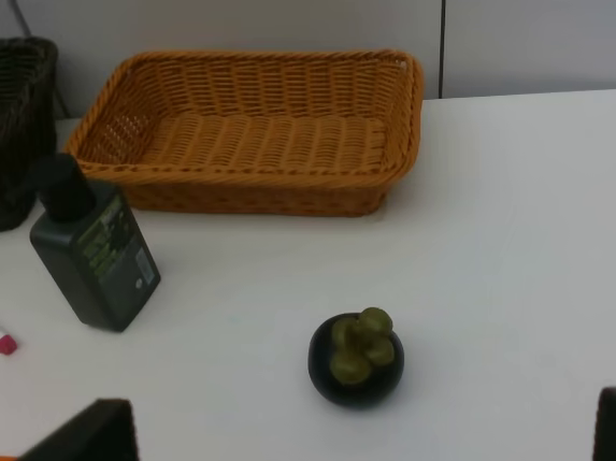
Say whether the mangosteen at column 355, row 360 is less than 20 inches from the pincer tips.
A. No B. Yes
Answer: B
